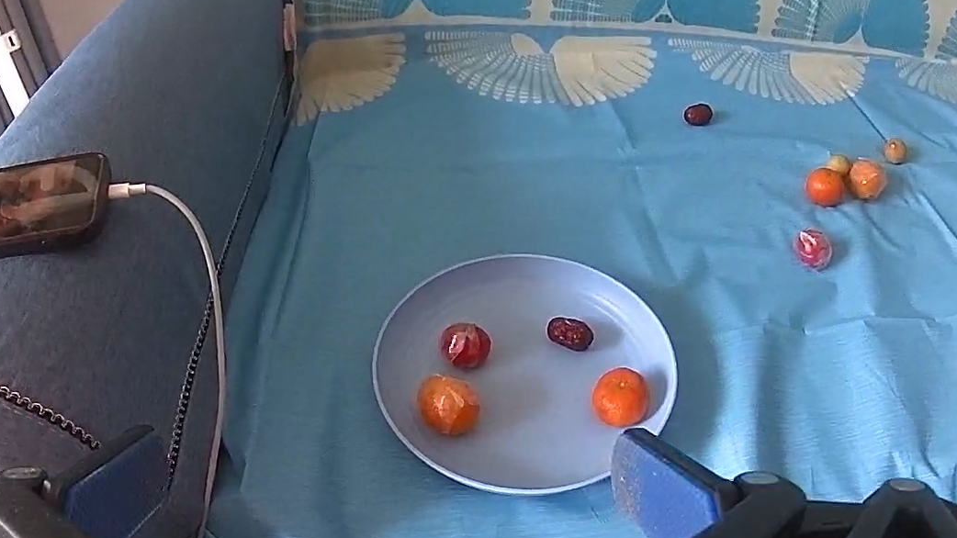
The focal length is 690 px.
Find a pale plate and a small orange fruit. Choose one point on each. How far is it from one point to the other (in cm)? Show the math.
Pale plate: pixel (539, 440), depth ≈ 40.7 cm
Small orange fruit: pixel (825, 183), depth ≈ 53.3 cm
Difference across the image ≈ 35.5 cm
Depth difference = 53.3 - 40.7 = 12.6 cm
Total distance = sqrt(difference across the image^2 + depth difference^2) = sqrt(35.5^2 + 12.6^2) = 37.7 cm
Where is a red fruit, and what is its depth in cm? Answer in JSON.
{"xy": [462, 344], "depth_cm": 44.2}
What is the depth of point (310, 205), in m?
0.583
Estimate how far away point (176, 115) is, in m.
0.493
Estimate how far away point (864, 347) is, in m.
0.422
